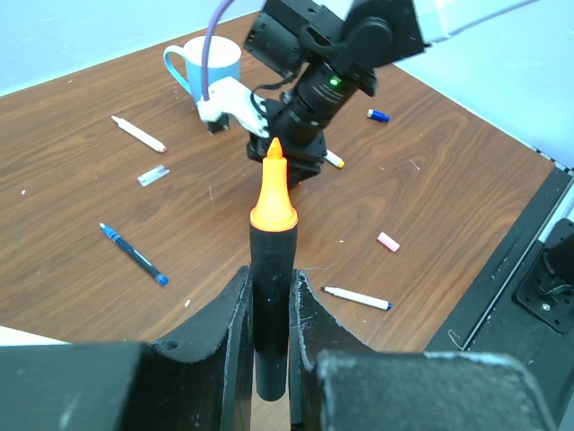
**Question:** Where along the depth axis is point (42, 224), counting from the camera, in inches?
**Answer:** about 17.0in

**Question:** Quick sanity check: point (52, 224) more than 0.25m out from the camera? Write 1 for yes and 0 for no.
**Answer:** 1

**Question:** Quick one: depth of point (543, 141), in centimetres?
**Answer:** about 68.9cm

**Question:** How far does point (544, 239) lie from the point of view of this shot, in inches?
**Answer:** about 20.9in

